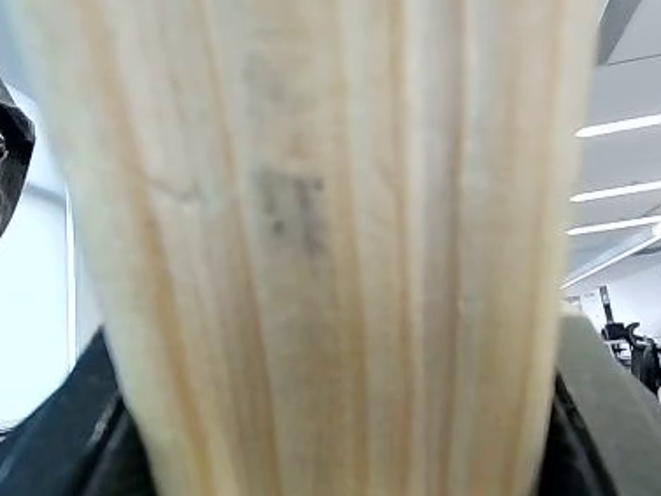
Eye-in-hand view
1. what is distance of the surface at <477, 221> to the camera
Report lengths in inches.
Approx. 2.1 in.
2. Find out if the surface at <179, 144> is farther than 3 in from the camera
Yes or no?
No.
3. For the log: distance between the surface at <460, 463> and the surface at <211, 467> (inches)?
Approx. 1.1 in.
4. Find the depth of the surface at <460, 463>. Report lengths in inches.
Approx. 2.4 in.
5. Check: the surface at <211, 467> nearer than 5 in to camera? Yes or no?
Yes.
